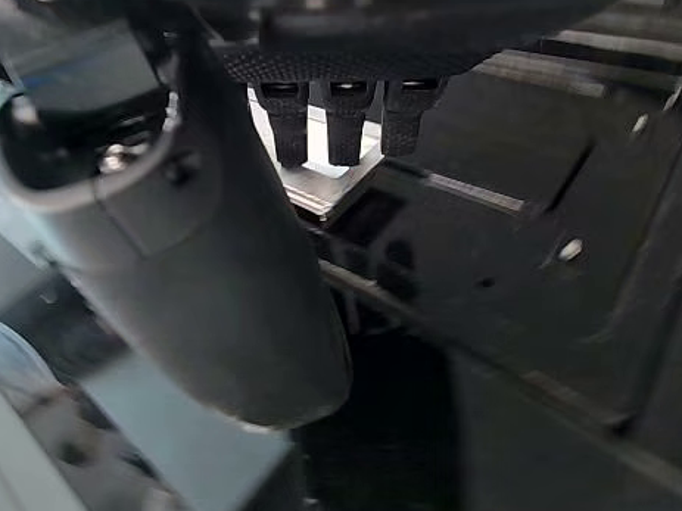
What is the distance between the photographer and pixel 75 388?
132 mm

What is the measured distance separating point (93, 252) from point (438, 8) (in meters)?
0.055

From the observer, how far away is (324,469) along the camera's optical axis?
118mm

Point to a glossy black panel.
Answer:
(536,246)

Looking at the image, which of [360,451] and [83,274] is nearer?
[83,274]

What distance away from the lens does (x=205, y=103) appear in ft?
0.197

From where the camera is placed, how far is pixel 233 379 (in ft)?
0.290

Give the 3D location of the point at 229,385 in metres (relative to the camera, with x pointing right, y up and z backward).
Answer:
(-0.022, -0.026, -0.089)

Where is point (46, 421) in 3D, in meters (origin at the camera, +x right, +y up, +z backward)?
(-0.082, -0.046, -0.126)

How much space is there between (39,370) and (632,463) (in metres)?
0.173

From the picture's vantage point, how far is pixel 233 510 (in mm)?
114

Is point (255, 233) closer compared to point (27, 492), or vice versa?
point (255, 233)

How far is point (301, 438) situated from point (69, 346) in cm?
8.0

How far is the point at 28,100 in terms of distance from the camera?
0.060 meters

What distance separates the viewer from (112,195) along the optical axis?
57 millimetres

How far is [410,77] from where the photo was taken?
7.0 cm

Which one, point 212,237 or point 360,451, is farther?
point 360,451

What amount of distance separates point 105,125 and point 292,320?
48mm
